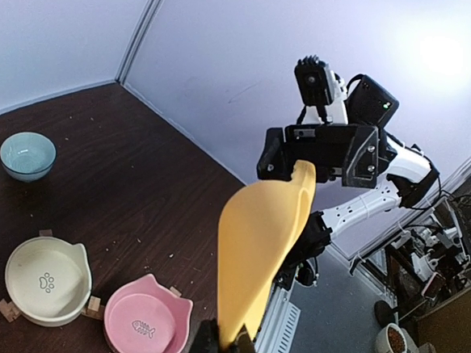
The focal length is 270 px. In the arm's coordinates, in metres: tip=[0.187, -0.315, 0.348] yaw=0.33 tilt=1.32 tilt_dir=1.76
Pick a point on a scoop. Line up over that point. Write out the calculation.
Scoop: pixel (260, 248)
Spot straight below the gripper: (222, 332)
Gap right in the image ≈ 0.006 m
Gap up in the image ≈ 0.030 m
Image right, in the arm's axes = (cos(yaw), sin(yaw)) = (cos(0.33), sin(0.33)) = (0.946, 0.324)
Image up, in the arm's axes = (-sin(yaw), cos(yaw)) = (-0.324, 0.946)
Move = gap right × image right + gap up × image up = 0.006 × (0.946, 0.324) + 0.030 × (-0.324, 0.946) = (-0.004, 0.030) m
Target = tip + move = (0.187, -0.315) + (-0.004, 0.030) = (0.183, -0.285) m
Length of the move = √((-0.004)² + 0.030²) = 0.030 m
Lined up already (within 0.02 m)? 0.030 ≥ 0.02, so no
